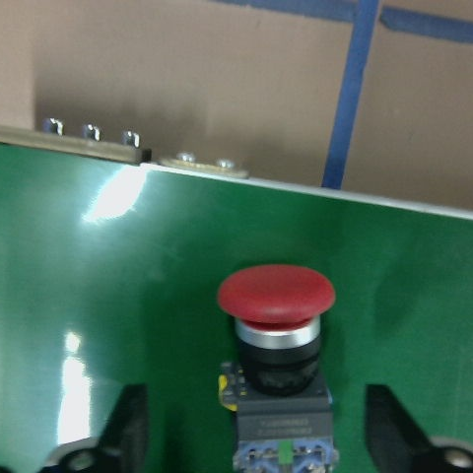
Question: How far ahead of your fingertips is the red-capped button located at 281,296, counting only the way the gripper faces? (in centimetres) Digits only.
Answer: 0.8

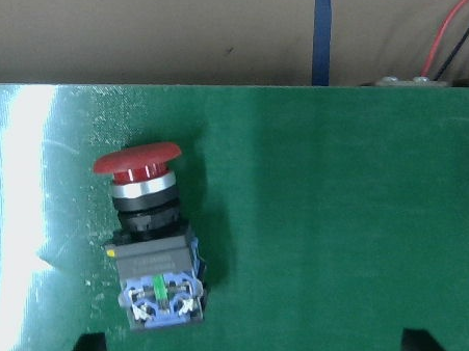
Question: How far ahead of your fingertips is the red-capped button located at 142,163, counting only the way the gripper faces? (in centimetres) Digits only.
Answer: 5.8

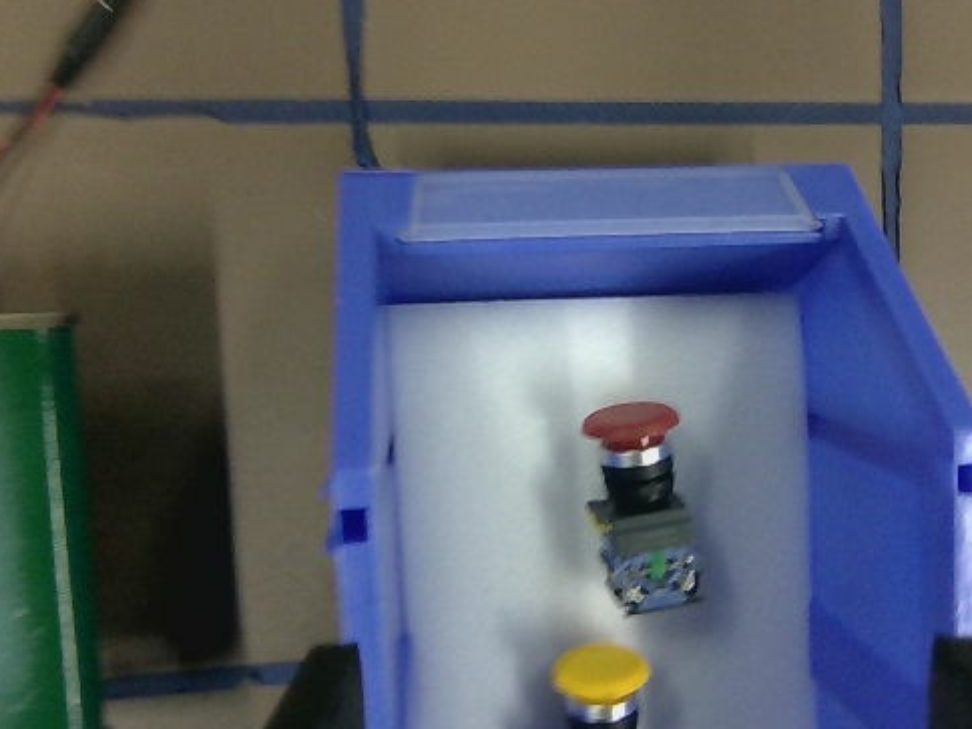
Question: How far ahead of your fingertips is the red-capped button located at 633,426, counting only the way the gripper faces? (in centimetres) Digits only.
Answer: 19.3

